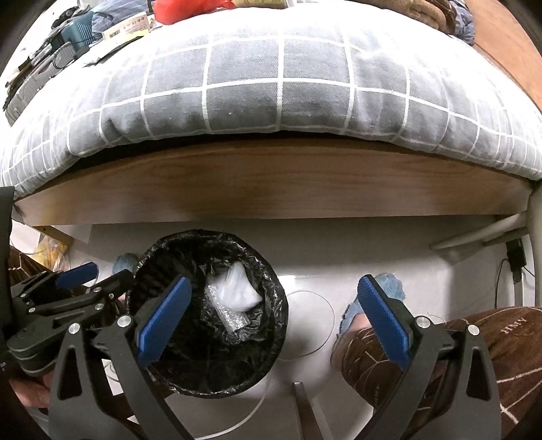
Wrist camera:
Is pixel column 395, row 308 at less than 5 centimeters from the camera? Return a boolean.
False
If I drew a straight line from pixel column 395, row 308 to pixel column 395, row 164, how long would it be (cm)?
16.8 centimeters.
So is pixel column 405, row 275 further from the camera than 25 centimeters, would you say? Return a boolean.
True
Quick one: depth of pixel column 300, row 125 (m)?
0.134 meters.
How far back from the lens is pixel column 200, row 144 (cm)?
17.9 centimeters.
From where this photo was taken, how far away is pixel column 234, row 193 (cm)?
25.3 centimeters.
